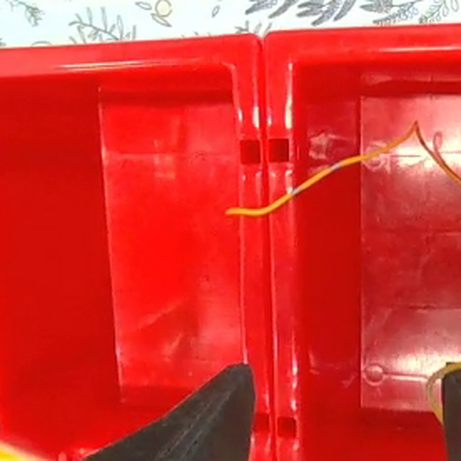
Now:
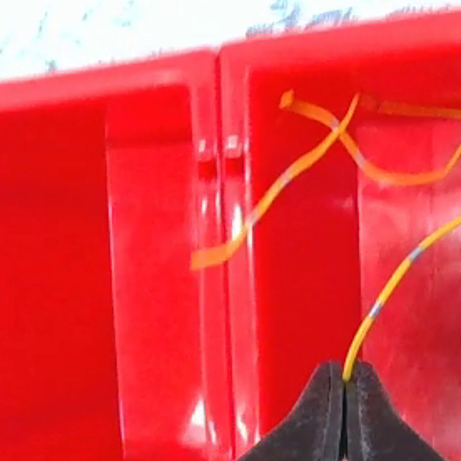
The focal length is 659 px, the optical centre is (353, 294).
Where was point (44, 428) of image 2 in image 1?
[55, 380]
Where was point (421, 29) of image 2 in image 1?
out of view
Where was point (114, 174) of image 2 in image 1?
[108, 130]
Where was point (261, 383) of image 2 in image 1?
[299, 345]
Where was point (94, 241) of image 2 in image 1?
[91, 197]
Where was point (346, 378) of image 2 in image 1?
on the gripper
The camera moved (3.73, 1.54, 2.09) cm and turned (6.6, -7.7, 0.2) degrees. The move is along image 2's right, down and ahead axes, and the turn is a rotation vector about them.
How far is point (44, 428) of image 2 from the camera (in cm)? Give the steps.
Same point in image 1: (55, 380)
Lens distortion: small
Without the rotation = (55, 380) rotated by (-6.6, 7.7, -0.2) degrees = (152, 453)
Disparity in x = 152 - 44 = 108 px
Pixels from centre = 152 - 353 = -201 px
Depth = (focal length · move right - pixels from centre · move ahead) / disparity = (659 · 3.73 - (-201) · 2.09) / 108 = (2458.07 - (-420.09)) / 108 = 2878.16 / 108 = 26.6 cm
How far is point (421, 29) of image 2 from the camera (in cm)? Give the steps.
Same point in image 1: out of view, so can't triangulate
Depth by eye ≈ 16.2 cm
